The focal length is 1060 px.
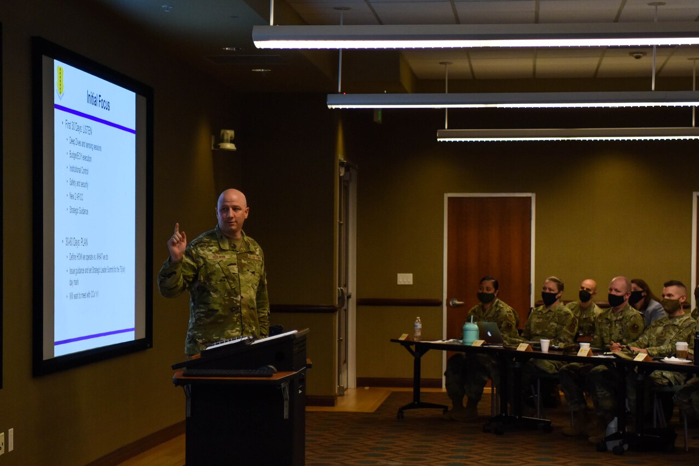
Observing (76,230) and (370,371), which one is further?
(370,371)

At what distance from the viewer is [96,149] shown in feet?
22.8

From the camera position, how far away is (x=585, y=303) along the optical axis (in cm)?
1013

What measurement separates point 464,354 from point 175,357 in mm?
3121

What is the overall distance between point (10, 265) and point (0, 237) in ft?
0.83

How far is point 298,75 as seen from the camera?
9.84m

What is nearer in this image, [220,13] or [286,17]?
[220,13]

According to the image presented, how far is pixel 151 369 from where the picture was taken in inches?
324

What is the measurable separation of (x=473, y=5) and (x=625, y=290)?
9.45 feet

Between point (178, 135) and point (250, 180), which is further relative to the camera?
point (250, 180)

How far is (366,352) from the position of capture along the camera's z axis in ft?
42.4

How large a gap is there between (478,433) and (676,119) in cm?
552

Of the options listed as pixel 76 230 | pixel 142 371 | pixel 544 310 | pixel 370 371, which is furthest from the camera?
pixel 370 371

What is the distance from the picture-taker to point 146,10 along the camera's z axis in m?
7.15

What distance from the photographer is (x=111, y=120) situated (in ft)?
23.7

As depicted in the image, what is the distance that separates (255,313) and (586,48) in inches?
234

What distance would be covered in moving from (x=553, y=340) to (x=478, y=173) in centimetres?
359

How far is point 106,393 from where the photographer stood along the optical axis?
723 centimetres

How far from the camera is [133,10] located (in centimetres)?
714

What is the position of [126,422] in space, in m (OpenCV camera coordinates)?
(-1.63, 1.39, 7.68)

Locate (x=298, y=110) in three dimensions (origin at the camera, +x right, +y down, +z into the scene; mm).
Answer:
(-522, -1255, 10932)

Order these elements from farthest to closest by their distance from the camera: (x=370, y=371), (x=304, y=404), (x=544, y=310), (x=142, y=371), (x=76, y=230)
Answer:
(x=370, y=371) > (x=544, y=310) > (x=142, y=371) > (x=76, y=230) > (x=304, y=404)

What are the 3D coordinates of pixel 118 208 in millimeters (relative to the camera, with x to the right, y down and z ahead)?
(-1606, -167, 7358)
